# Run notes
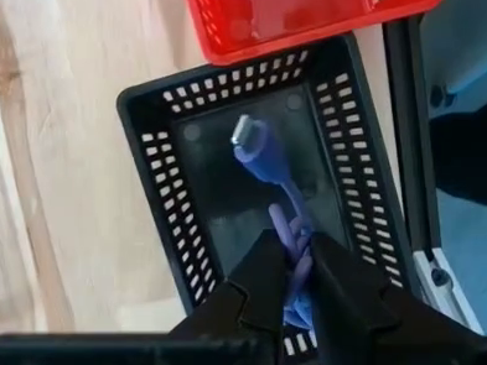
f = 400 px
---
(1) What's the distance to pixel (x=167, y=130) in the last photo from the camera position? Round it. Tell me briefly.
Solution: Its depth is about 23 cm.
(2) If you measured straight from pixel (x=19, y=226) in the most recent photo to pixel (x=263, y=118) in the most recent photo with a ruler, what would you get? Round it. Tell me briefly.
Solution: It's about 16 cm.
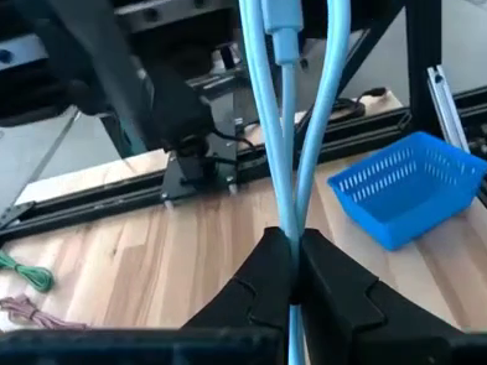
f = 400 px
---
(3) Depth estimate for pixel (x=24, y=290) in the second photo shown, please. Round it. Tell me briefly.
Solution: It's about 59 cm away.
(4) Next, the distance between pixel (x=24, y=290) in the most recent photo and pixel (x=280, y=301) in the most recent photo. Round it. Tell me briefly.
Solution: That's roughly 63 cm.
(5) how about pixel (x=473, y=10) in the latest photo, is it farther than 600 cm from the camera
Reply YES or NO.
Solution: NO.
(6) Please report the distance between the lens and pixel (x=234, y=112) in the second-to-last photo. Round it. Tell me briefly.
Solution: The camera is 24 cm from pixel (x=234, y=112) in the second-to-last photo.
